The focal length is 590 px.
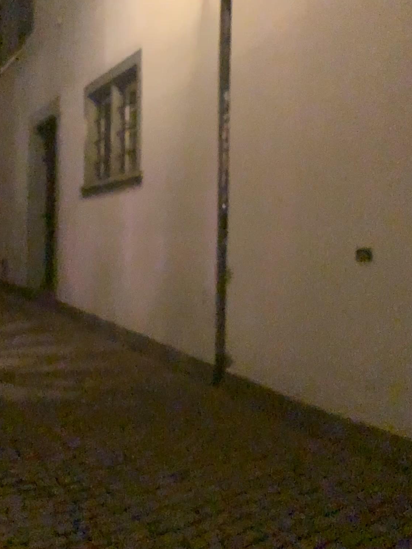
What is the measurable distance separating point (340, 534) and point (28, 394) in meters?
2.69

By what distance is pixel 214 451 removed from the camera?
3.74 meters

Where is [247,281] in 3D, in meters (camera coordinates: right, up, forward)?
(0.32, -0.05, 4.62)

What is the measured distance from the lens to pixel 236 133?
15.6ft

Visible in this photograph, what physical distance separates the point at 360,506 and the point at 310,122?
239 cm

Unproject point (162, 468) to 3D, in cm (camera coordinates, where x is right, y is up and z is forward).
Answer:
(-25, -112, 348)

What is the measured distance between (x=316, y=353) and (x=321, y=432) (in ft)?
1.70

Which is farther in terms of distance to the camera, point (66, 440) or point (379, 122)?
point (66, 440)

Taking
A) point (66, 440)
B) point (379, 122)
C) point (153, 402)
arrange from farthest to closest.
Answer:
point (153, 402)
point (66, 440)
point (379, 122)

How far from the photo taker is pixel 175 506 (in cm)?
306

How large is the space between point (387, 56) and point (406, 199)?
868mm

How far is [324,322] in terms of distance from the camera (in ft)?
12.8

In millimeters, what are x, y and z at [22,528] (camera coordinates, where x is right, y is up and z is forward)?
(-834, -1153, 2736)

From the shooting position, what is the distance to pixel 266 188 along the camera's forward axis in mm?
4400

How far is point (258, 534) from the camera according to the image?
2.84 metres

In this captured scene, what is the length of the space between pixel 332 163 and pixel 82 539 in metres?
2.61

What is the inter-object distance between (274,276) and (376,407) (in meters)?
1.19

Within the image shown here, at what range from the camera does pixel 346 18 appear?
373cm

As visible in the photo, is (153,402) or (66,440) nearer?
(66,440)

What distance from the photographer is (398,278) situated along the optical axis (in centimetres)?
343

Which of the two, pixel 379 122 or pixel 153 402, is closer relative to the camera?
pixel 379 122

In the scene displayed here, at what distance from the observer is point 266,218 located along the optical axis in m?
4.40

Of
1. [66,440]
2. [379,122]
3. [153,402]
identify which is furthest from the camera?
[153,402]
